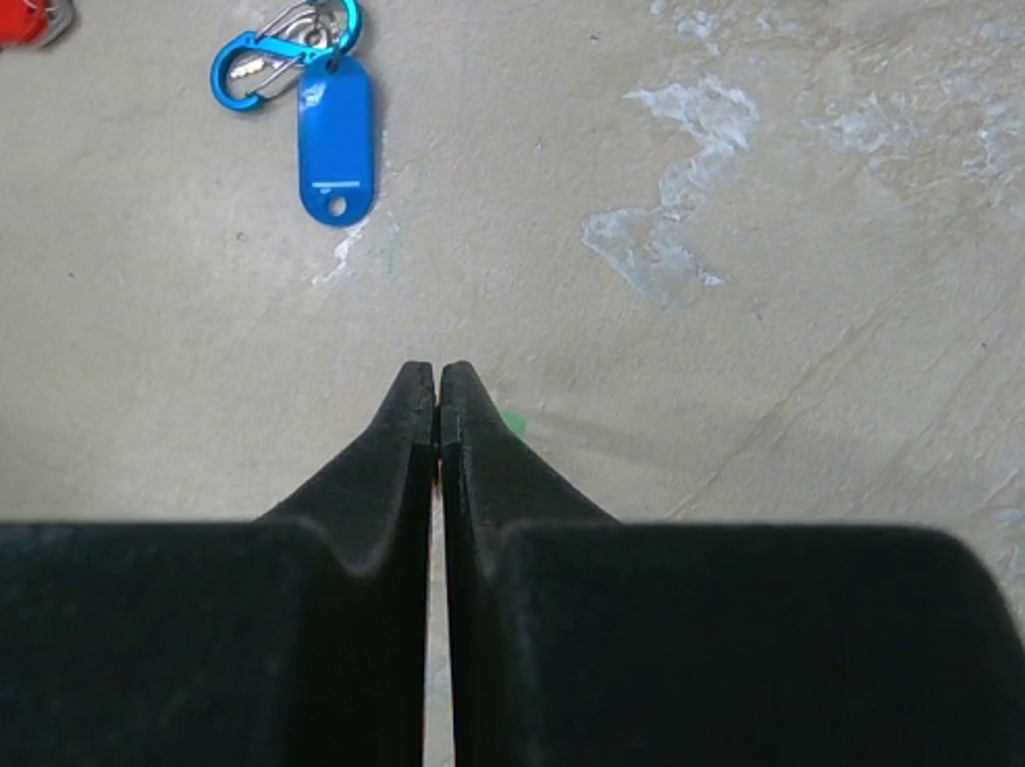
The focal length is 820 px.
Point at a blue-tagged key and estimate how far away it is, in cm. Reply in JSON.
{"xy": [335, 98], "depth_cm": 23.2}
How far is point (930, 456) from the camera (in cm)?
19.4
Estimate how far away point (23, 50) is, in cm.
27.2
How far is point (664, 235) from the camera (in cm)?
21.3
